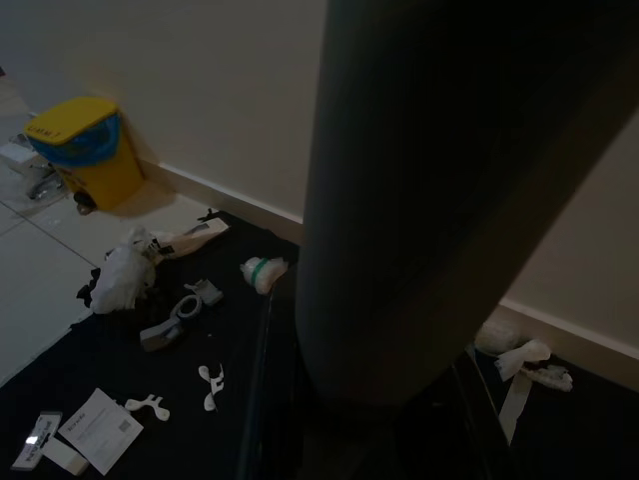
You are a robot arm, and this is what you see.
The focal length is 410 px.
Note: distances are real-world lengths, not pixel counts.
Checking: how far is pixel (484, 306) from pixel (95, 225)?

Best guess: 115 centimeters.

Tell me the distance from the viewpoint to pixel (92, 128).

It's 97 centimeters away.

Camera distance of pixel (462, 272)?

About 5 centimeters from the camera.

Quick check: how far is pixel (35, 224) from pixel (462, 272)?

~128 centimeters

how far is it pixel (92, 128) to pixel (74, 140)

I get 5 centimeters.

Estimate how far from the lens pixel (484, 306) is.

The depth is 6 centimeters.

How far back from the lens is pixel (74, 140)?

Looks like 95 centimeters.

